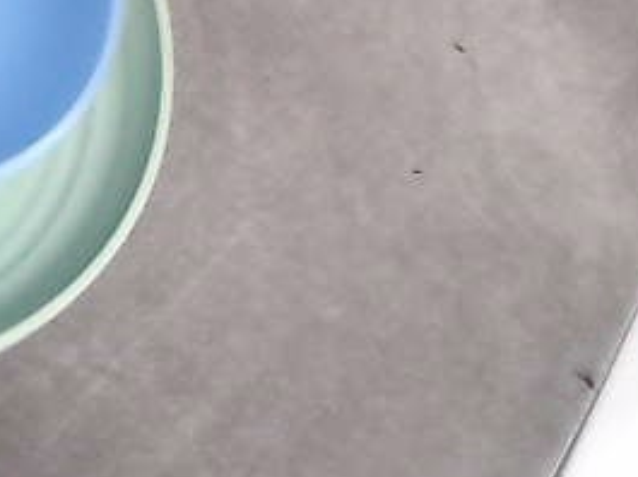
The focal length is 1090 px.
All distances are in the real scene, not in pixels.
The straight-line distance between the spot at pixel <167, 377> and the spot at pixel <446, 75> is 8.1 inches.
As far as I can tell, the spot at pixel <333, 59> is 17.9 inches from the camera.
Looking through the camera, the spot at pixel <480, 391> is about 15.9 inches away.
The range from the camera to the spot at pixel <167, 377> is 13.7 inches.
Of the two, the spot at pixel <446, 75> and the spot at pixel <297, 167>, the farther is the spot at pixel <446, 75>.
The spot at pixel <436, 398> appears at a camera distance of 15.4 inches.
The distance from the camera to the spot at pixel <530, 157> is 18.9 inches.
